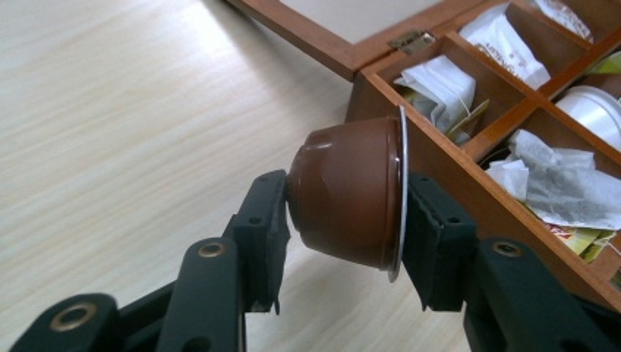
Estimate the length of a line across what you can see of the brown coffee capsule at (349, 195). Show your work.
True size ≈ 3.5 cm
Opposite edges: (287, 195), (406, 195)
Size in the image = 406 - 287 = 119 px
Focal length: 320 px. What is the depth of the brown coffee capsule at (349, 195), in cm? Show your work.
Distance from the camera = focal length × true size / size in the image = 320 × 3.5 / 119 = 9.4 cm
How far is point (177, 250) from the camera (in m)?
0.16
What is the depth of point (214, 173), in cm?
18.3
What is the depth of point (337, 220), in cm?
8.8
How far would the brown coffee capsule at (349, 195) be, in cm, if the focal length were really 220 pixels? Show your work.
Distance from the camera = focal length × true size / size in the image = 220 × 3.5 / 119 = 6.5 cm
